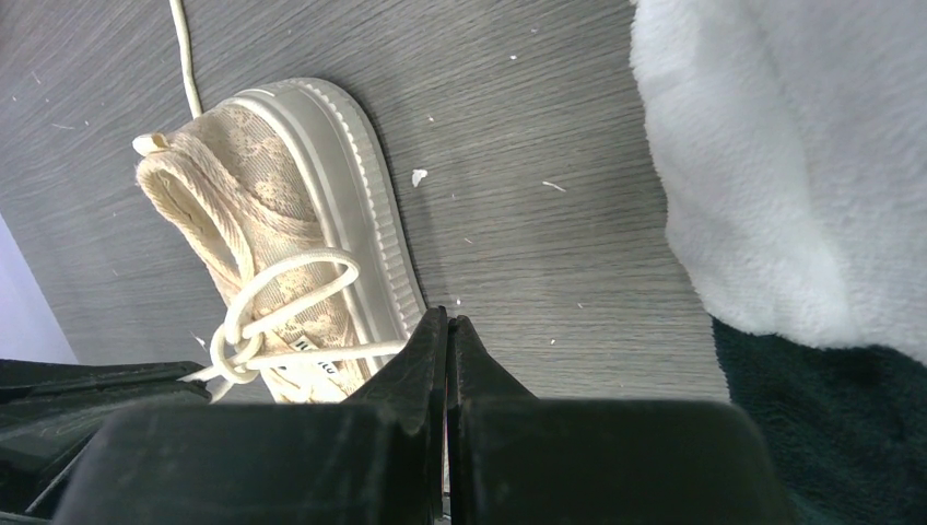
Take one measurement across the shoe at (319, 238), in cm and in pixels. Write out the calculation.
Physical span ≈ 8.9 cm
Edges: (206, 267), (398, 219)
Span in pixels = √((398 − 206)² + (267 − 219)²) = 198 px
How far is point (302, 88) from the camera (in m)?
0.20
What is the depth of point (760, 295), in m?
0.09
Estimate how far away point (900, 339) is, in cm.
7.1
